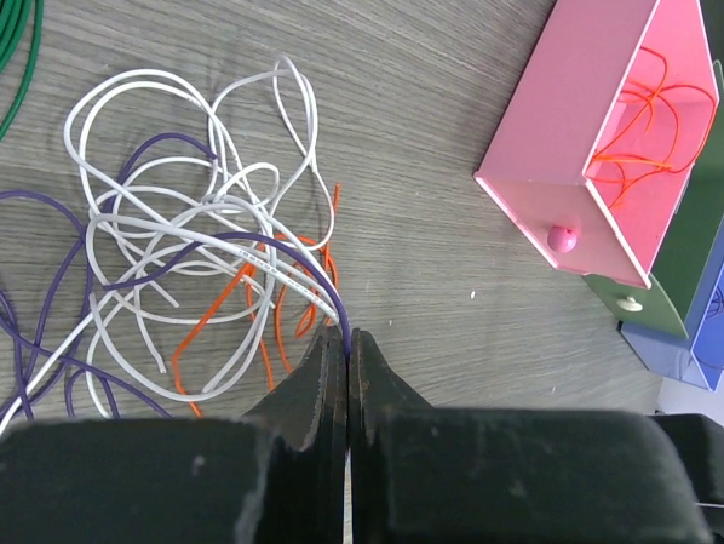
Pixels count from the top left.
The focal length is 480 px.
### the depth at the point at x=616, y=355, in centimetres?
54.6

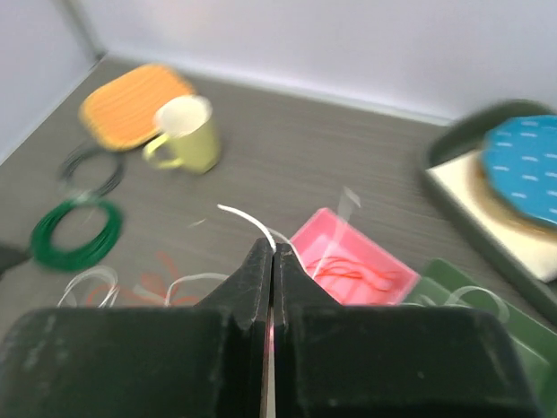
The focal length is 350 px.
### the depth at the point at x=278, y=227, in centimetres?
54.9

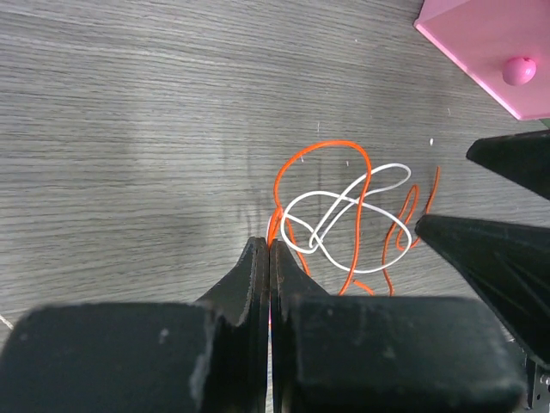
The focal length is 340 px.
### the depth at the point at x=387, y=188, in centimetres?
23.7

